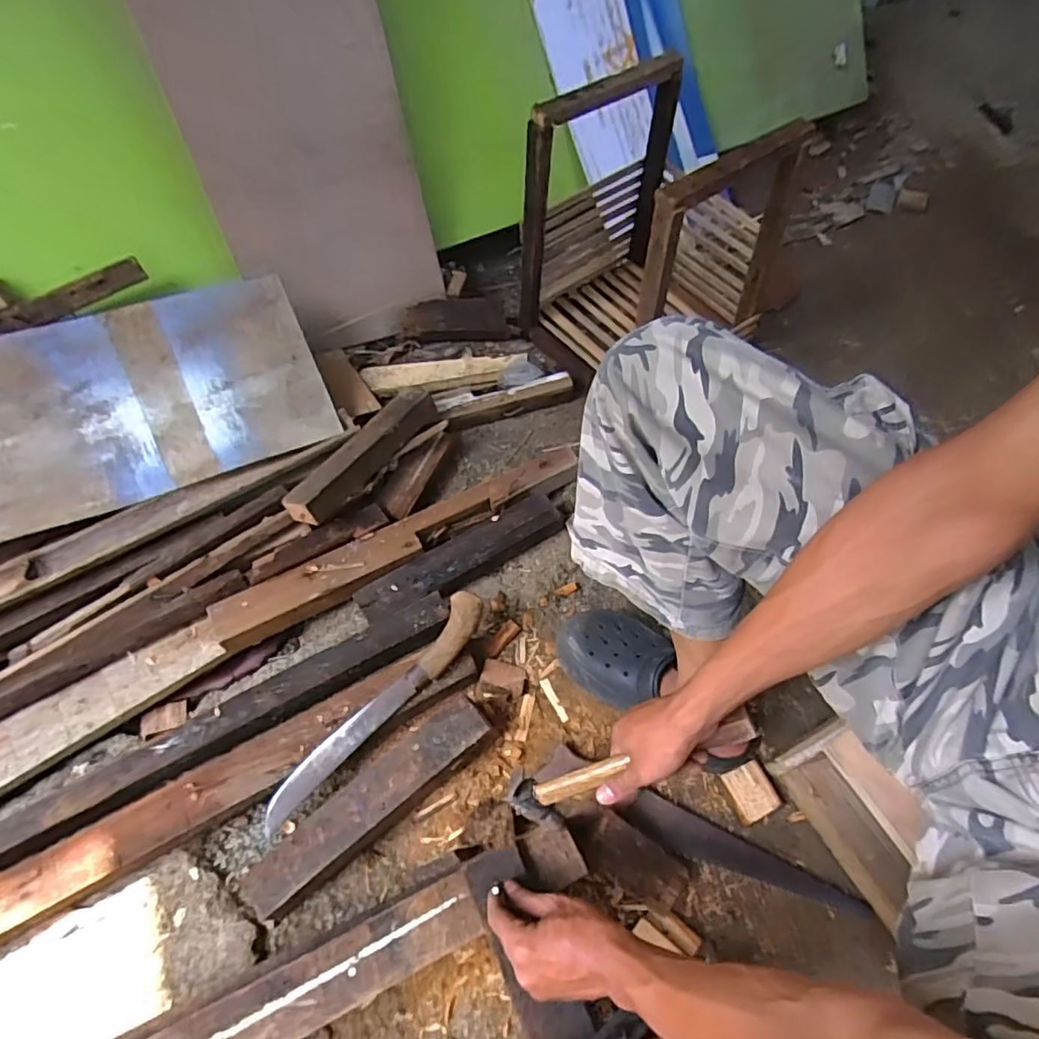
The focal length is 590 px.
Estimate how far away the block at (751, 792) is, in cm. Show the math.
Edges: (739, 766), (765, 820)
True size ≈ 7.3 cm
Size in pixels = √((765 - 739)² + (820 - 766)²) = 60 px
Distance from the camera = focal length · true size / size in pixels = 590 · 7.3 / 60 = 71.8 cm
